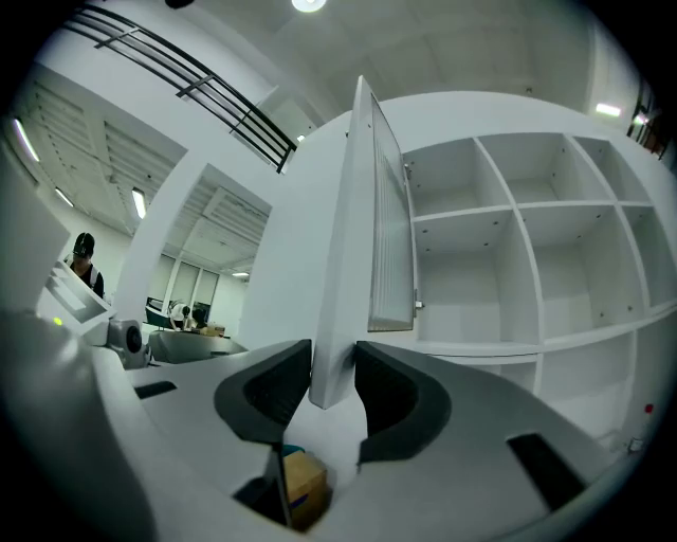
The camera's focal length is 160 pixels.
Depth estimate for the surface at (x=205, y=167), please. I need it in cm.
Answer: 104.3 cm.
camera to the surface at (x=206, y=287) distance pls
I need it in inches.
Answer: 191.2 in.
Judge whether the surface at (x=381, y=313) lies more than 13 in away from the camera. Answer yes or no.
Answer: No.
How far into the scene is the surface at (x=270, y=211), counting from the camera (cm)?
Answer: 164.1 cm.
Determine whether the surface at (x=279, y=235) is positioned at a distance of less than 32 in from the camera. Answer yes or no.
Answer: No.
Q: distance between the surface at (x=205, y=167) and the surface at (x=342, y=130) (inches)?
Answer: 54.7 in.
